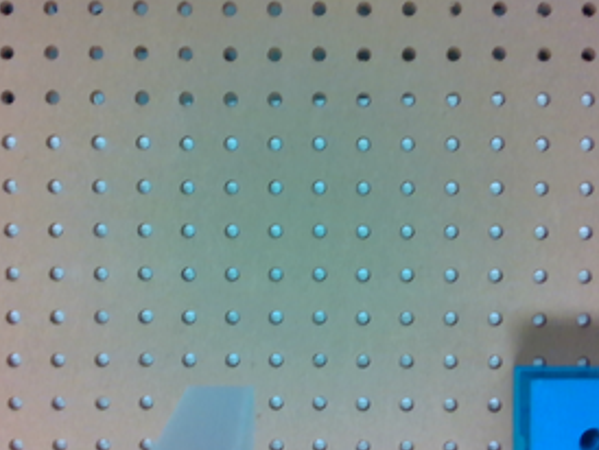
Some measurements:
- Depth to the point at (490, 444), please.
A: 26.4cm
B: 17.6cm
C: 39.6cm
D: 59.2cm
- C
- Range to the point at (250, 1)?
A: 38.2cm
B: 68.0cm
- A
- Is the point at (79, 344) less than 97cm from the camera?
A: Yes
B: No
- A
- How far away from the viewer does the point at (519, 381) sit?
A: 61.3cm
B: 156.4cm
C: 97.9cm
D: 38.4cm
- D
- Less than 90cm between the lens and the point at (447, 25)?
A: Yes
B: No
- A
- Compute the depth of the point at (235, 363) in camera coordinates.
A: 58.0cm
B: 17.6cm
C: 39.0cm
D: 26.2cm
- C
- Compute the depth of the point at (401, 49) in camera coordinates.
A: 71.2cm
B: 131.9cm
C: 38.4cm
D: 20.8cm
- C
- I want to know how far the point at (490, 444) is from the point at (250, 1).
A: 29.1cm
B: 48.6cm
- A
